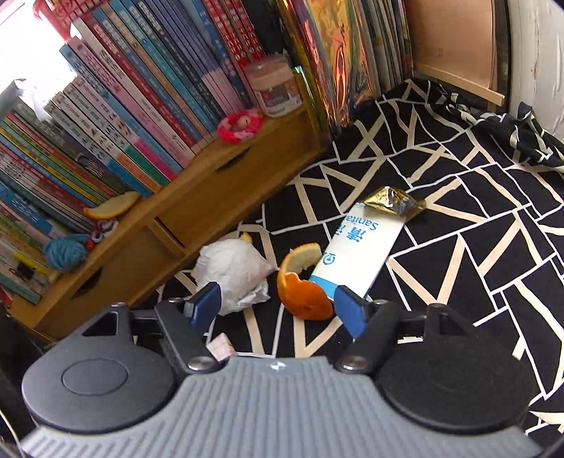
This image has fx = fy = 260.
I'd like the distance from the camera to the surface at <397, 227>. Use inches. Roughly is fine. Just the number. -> 9
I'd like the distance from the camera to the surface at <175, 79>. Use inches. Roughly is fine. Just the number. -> 10
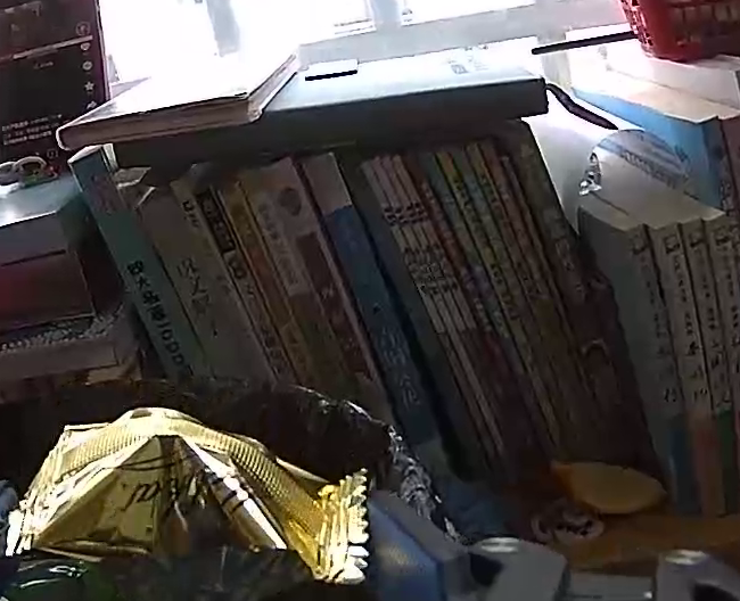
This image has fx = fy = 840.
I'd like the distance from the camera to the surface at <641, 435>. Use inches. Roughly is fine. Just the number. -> 17
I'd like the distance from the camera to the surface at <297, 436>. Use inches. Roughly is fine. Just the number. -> 12
